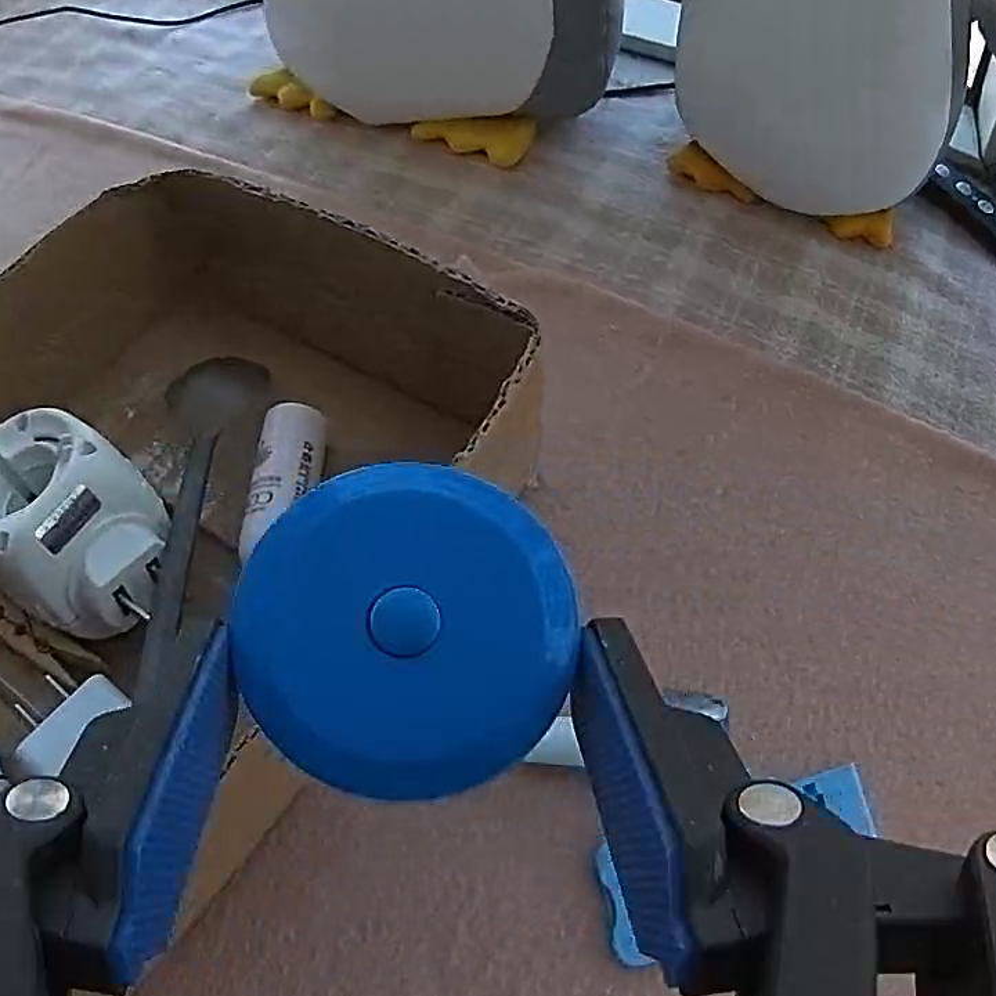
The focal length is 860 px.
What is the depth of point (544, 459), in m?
0.276
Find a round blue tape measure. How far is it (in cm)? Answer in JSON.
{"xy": [408, 614], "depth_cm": 11.0}
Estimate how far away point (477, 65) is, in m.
0.349
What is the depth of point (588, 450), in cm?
27.6
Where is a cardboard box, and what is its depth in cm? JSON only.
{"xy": [186, 264], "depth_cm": 32.2}
